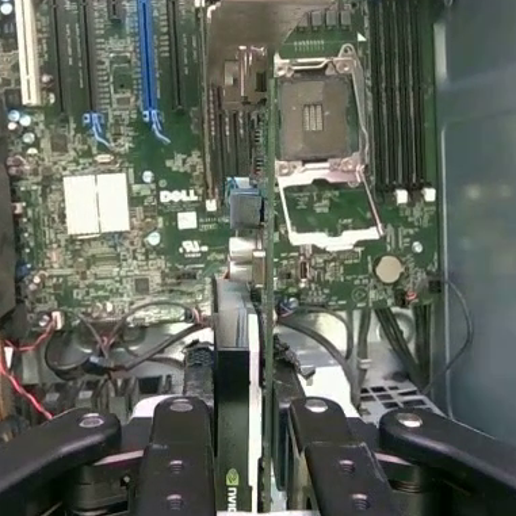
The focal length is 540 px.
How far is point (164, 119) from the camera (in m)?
0.380
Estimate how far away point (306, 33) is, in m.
0.380
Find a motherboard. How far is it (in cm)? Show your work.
Location: (137, 172)
Endpoints: (6, 121), (432, 90)
Span in the image = √((432 − 6)² + (121 − 90)²) = 427 px
True span ≈ 30.5 cm
Distance from the camera = focal length × true span ÷ span in the image = 540 × 30.5 ÷ 427 = 38.6 cm
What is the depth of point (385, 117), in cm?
38.6
